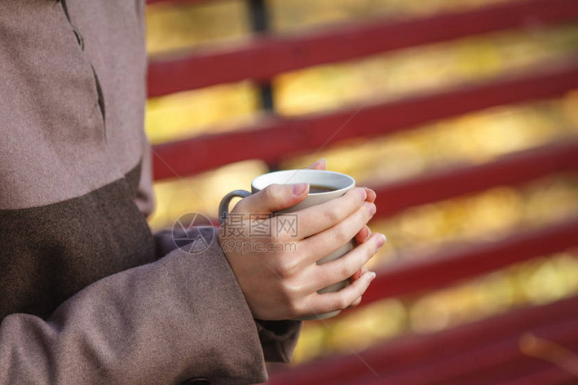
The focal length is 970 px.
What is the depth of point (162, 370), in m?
0.737
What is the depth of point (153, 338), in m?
0.731
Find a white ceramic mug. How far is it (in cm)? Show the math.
Location: (311, 200)
Edge pixels: (279, 170), (349, 283)
Span in the image = sqrt((349 - 279)^2 + (283 - 170)^2) = 133 px
Actual span ≈ 10.8 cm
Depth = focal length * actual span / span in the image = 970 * 10.8 / 133 = 78.8 cm
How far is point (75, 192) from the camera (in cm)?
77.9
